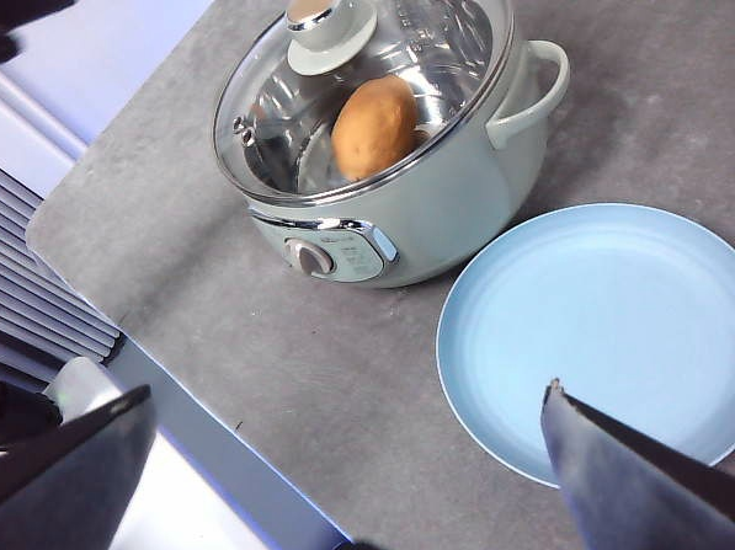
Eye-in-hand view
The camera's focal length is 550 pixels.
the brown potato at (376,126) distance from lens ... 0.424 metres
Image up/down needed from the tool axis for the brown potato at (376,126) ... up
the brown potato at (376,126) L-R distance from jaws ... right by 0.020 metres
